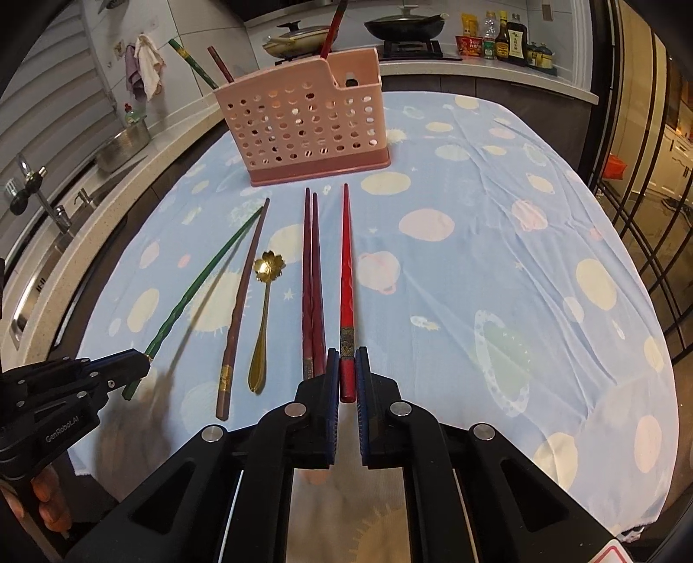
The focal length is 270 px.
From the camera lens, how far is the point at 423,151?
0.30 metres

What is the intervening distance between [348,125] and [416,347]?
0.24 m

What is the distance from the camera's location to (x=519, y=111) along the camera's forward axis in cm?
62.3

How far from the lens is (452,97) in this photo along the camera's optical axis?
1.358 ft

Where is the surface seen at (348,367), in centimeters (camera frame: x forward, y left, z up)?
(12.1, 0.0, -3.5)

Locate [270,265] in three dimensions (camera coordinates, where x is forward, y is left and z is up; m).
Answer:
(0.217, 0.065, 0.022)

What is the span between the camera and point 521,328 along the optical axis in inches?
6.05

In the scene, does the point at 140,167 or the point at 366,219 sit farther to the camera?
the point at 140,167

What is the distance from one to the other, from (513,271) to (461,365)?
91 millimetres

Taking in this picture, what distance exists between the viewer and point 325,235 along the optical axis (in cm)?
23.7

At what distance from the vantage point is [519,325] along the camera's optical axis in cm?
15.6

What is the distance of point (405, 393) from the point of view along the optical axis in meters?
0.15

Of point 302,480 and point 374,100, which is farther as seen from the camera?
point 374,100

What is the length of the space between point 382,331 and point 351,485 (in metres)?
0.10

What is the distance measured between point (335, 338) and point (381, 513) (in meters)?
0.12

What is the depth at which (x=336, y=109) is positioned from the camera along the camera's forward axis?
237 mm

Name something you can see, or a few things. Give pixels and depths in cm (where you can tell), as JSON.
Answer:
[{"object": "red chopstick", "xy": [345, 277]}, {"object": "gold spoon", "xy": [264, 312], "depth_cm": 20.0}, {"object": "pink basket", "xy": [303, 130], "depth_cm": 26.1}, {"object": "brown chopstick", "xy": [241, 303], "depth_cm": 20.7}]

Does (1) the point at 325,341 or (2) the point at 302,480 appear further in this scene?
(1) the point at 325,341
